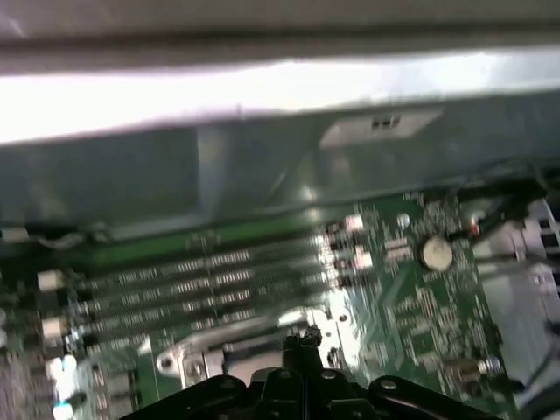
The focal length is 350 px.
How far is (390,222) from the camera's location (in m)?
0.21

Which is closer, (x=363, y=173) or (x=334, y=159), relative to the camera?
(x=334, y=159)

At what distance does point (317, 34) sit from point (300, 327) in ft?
0.53

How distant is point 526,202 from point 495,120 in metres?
0.17

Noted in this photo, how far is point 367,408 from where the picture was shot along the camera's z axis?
87 millimetres

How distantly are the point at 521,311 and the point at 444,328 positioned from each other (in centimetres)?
7.4

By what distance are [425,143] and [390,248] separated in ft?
0.34

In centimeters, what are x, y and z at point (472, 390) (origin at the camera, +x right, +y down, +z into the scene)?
(11.4, 10.4, 20.2)

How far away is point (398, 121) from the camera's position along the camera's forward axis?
0.09 metres

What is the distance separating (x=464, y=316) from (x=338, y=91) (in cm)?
21.1

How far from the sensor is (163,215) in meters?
0.16

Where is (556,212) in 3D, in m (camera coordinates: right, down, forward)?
(0.184, -0.002, 0.228)

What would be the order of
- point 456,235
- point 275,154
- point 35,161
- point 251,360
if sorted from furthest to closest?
point 456,235 → point 251,360 → point 275,154 → point 35,161

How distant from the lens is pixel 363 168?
5.33 inches

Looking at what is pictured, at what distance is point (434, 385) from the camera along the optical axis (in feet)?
0.65

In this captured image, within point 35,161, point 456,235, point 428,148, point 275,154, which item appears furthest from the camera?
point 456,235

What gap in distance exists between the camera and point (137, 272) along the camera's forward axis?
0.17 m

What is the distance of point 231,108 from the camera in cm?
4.2

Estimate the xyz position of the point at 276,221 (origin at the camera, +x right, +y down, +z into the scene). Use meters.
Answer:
(-0.001, 0.004, 0.195)

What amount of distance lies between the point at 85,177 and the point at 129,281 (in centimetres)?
9.5

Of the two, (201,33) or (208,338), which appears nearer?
(201,33)

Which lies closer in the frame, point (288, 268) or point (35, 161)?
point (35, 161)

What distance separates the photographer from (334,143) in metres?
0.10
